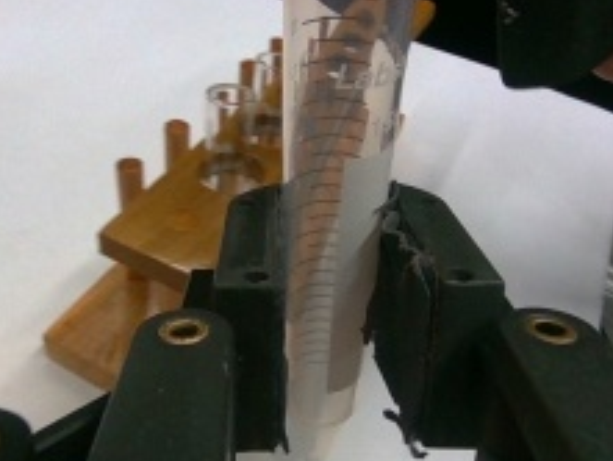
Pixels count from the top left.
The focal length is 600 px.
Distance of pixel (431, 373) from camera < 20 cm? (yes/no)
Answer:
Yes.
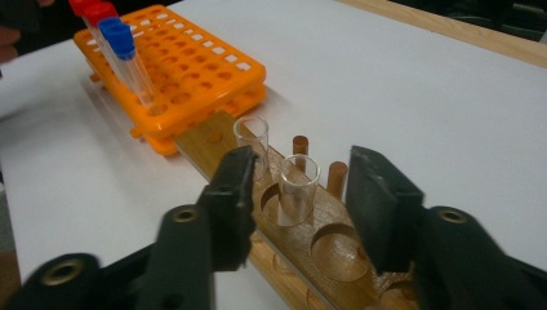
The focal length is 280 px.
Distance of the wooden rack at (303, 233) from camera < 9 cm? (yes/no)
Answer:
No.
